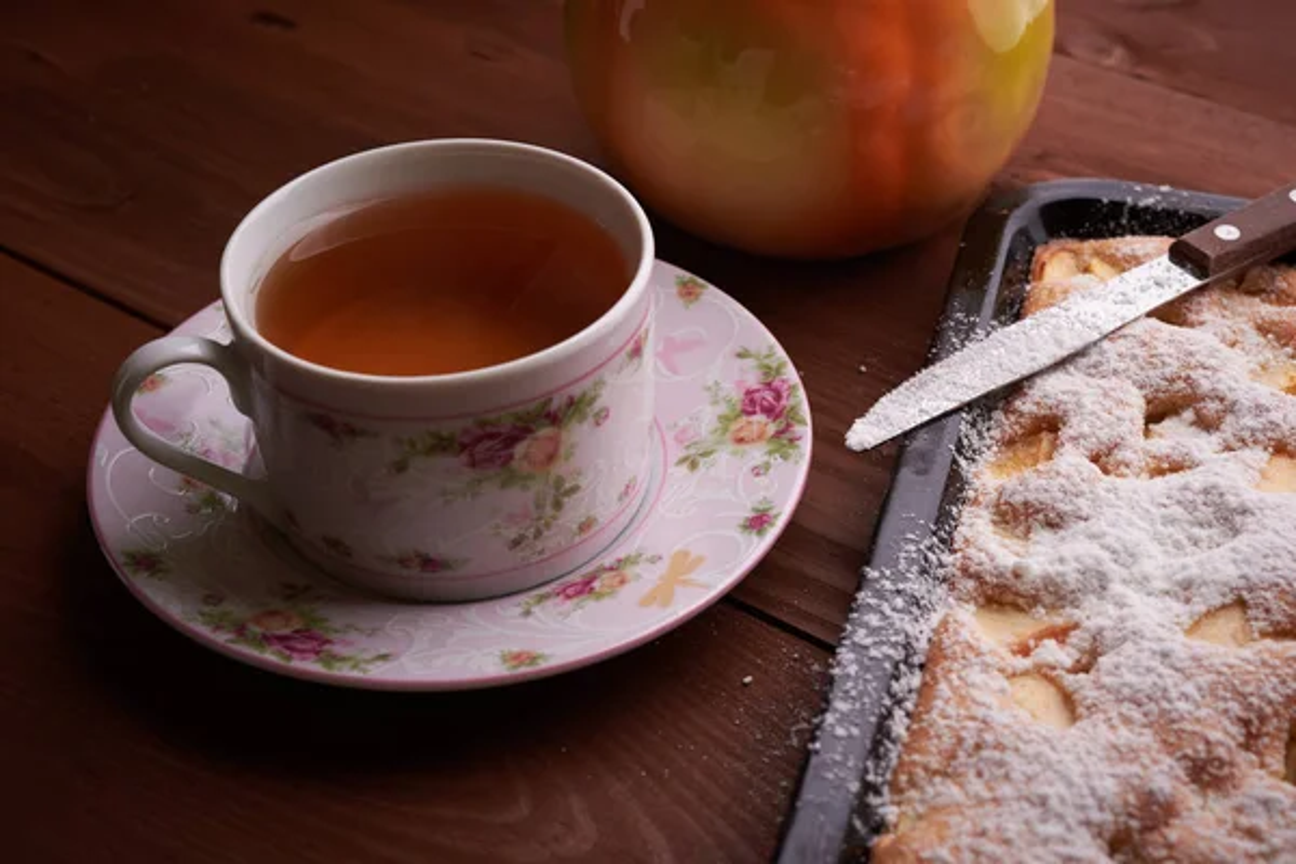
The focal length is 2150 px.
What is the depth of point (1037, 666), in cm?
41.7
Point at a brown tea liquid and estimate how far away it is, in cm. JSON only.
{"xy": [441, 284], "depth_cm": 46.0}
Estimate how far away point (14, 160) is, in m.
0.599
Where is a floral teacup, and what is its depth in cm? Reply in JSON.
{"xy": [433, 435], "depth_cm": 41.0}
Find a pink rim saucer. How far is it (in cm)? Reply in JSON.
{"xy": [482, 638], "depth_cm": 42.5}
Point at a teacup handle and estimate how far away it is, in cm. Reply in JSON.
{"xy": [167, 448], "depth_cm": 44.1}
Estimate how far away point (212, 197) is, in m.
0.583
